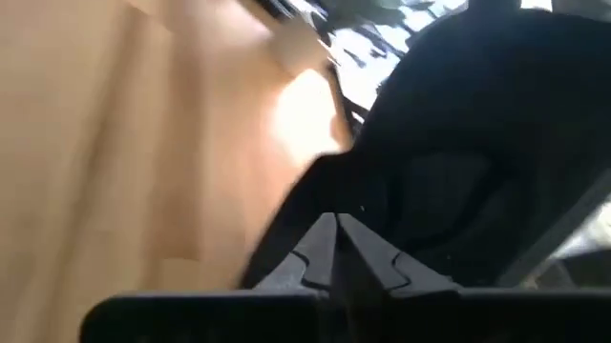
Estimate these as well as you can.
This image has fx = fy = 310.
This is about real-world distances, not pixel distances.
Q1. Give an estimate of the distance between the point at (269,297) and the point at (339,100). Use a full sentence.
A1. distance from the point at (269,297) to the point at (339,100) is roughly 63.5 cm

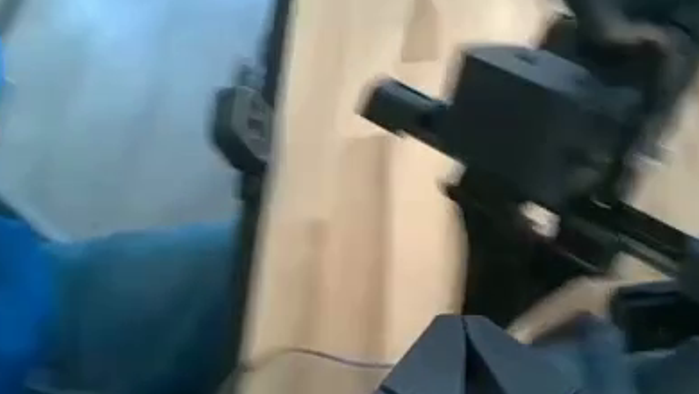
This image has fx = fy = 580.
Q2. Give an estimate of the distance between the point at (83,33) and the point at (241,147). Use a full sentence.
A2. distance from the point at (83,33) to the point at (241,147) is roughly 199.6 cm

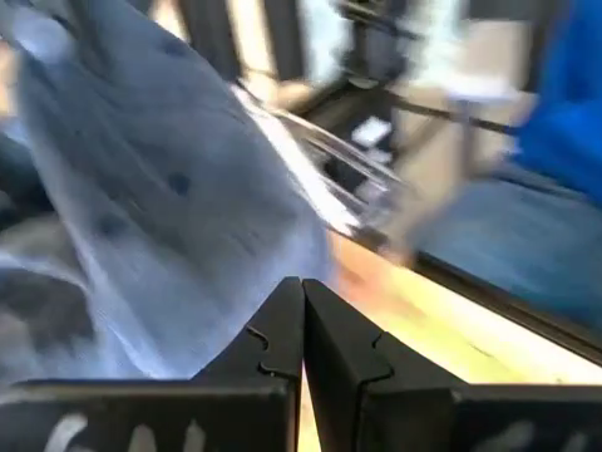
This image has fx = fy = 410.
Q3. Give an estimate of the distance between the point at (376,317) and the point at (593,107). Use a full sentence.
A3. distance from the point at (376,317) to the point at (593,107) is roughly 44.0 cm

